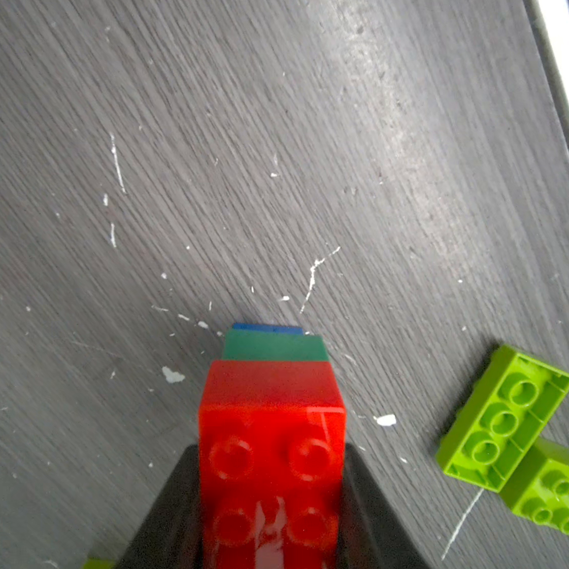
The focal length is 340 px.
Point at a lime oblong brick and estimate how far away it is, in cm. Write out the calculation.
Location: (520, 393)
Endpoints: (466, 481), (538, 360)
Size in the image = sqrt((538 - 466)^2 + (481 - 360)^2) = 141 px
Real size: about 6.3 cm
Distance from the camera = focal length * real size / size in the image = 340 * 6.3 / 141 = 15.2 cm
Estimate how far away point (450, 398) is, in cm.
16.6
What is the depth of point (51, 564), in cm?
18.6
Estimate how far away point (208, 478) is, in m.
0.072
